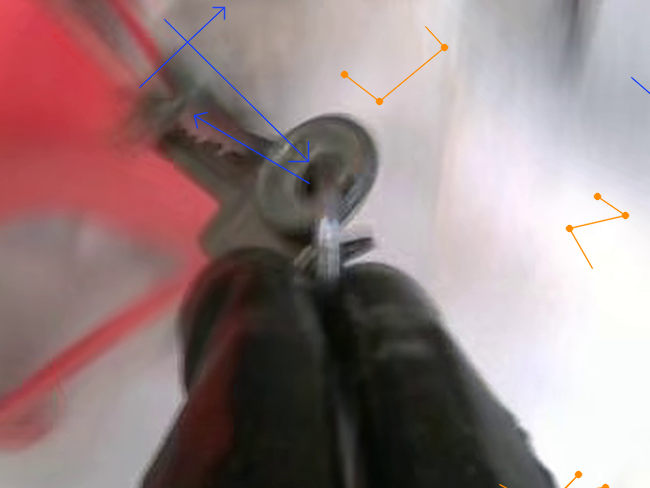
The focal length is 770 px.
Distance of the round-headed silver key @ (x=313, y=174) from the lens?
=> Approximately 102 mm
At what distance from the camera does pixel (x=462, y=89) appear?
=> Approximately 712 mm
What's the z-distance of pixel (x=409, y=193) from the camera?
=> Approximately 703 mm
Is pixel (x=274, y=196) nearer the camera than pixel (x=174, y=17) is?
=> Yes
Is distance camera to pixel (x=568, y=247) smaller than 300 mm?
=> No
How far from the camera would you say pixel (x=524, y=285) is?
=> Approximately 688 mm
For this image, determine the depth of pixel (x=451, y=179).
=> Approximately 702 mm
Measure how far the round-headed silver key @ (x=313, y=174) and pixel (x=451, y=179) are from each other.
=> Approximately 614 mm
